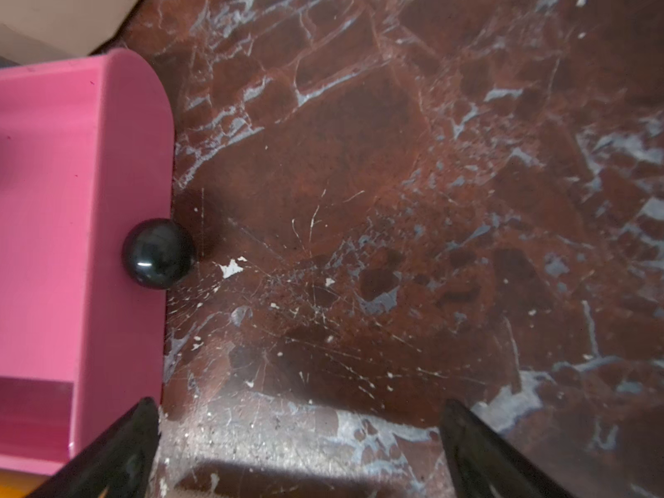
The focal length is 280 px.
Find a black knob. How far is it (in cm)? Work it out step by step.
Location: (159, 254)
Opposite edges: (138, 225), (178, 280)
Span in the image = sqrt((178 - 138)^2 + (280 - 225)^2) = 68 px
Actual span ≈ 2.9 cm
Distance from the camera = focal length * actual span / span in the image = 280 * 2.9 / 68 = 11.9 cm
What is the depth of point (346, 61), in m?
0.144
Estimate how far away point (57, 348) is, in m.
0.154
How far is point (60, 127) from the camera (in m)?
0.163
